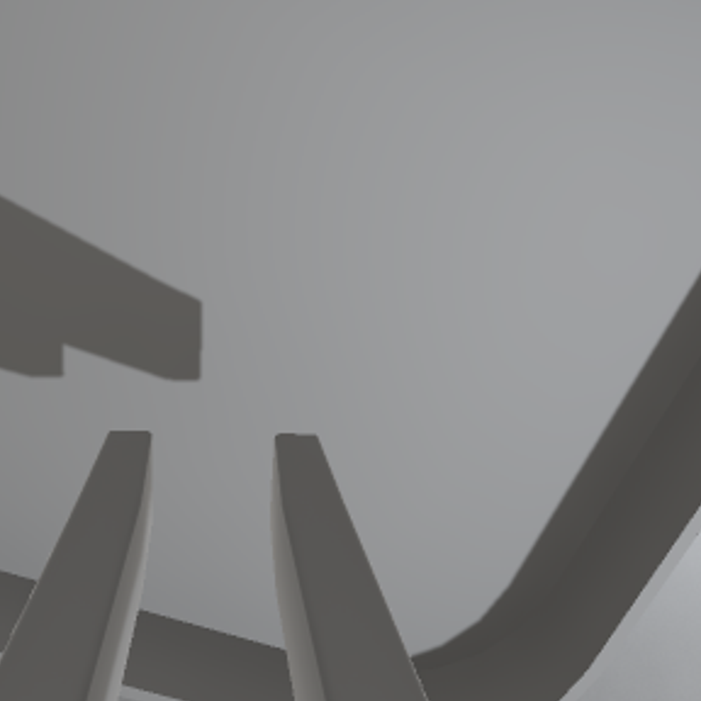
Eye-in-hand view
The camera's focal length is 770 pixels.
(1) From the camera's point of view, is the point at (62,307) or the point at (181,502) farther away?
Solution: the point at (181,502)
(2) Tell me which of the point at (181,548) and the tray near (161,139) is more distant from the lens.
Solution: the point at (181,548)
(3) distance from camera to the point at (590,47)? No need to be exact.
Solution: 14 cm
(4) How far does the camera sit from the point at (673,456)? No need to be exact.
Solution: 18 cm
(5) Which is further into the scene, the point at (69,164) or the point at (692,419)?
Solution: the point at (692,419)
